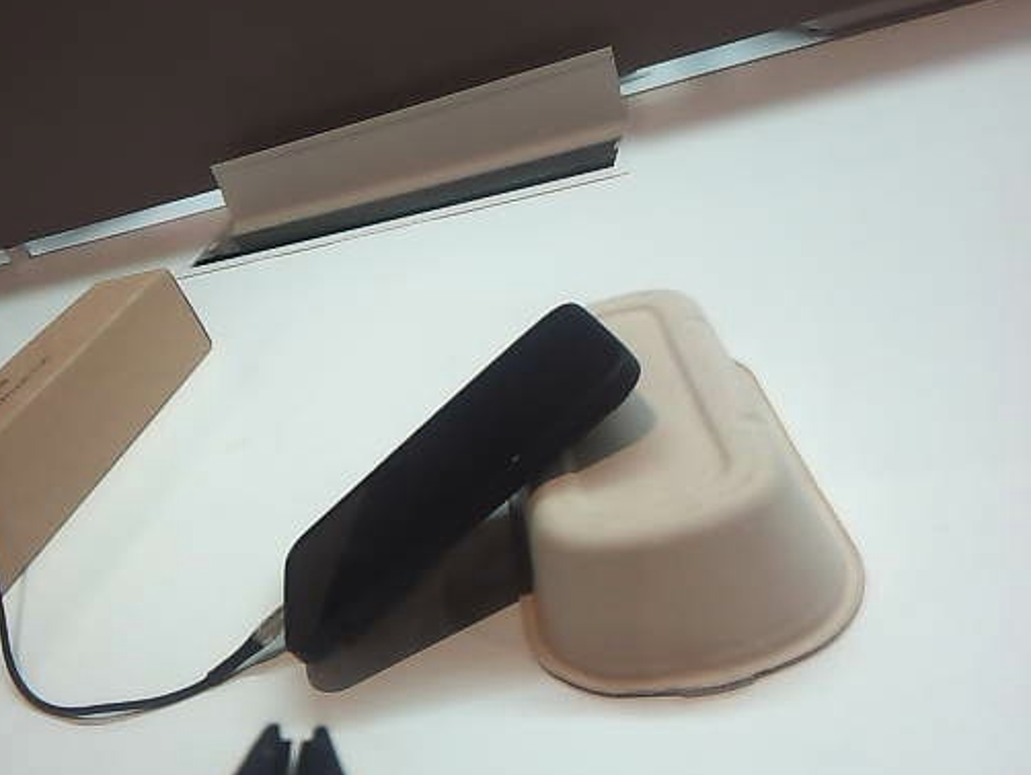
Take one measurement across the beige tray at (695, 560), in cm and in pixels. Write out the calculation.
True span ~ 9.6 cm
Opposite edges: (535, 579), (783, 431)
Span in the image = sqrt((783 - 535)**2 + (579 - 431)**2) = 289 px
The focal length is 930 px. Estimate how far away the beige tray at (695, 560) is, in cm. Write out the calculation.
Distance from the camera = focal length * true span / span in the image = 930 * 9.6 / 289 = 30.9 cm
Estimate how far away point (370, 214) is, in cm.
76.7
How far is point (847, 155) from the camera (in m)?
0.54
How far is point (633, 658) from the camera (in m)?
0.30
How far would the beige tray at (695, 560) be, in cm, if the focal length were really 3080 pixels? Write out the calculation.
Distance from the camera = focal length * true span / span in the image = 3080 * 9.6 / 289 = 102.3 cm
